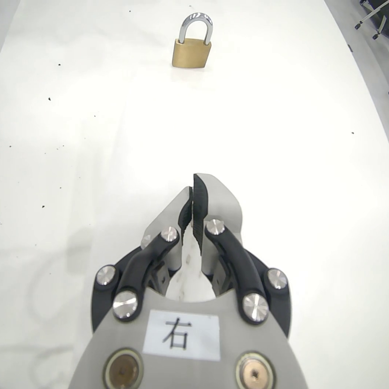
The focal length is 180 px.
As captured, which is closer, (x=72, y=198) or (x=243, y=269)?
(x=243, y=269)

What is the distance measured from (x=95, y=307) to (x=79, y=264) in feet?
0.360

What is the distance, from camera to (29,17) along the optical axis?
18.1 cm

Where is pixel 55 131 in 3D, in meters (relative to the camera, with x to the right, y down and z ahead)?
(-0.143, -0.065, 0.164)

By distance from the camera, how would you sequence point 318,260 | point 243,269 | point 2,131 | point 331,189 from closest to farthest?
point 243,269, point 2,131, point 318,260, point 331,189

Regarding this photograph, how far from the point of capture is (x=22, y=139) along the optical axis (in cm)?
15.5

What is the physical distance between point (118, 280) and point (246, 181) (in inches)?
6.75

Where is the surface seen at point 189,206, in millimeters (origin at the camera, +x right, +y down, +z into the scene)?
(-2, 6, 101)

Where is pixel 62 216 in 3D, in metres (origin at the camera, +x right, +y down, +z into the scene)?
(-0.121, 0.020, 0.151)

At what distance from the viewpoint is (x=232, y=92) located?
227 mm

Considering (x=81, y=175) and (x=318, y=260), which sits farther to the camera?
(x=318, y=260)

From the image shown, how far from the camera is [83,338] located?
0.448 feet

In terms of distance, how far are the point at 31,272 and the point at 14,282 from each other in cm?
1.7

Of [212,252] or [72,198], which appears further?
[72,198]

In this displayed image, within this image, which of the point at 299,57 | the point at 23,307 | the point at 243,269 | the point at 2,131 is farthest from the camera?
the point at 299,57

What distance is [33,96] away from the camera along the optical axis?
0.165 metres

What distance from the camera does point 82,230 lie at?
153mm

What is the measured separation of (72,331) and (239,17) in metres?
0.461

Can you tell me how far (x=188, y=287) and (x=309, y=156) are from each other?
0.717 ft

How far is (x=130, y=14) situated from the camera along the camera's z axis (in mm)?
216

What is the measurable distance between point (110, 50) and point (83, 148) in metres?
0.139

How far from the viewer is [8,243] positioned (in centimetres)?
13.6

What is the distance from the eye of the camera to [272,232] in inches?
7.82
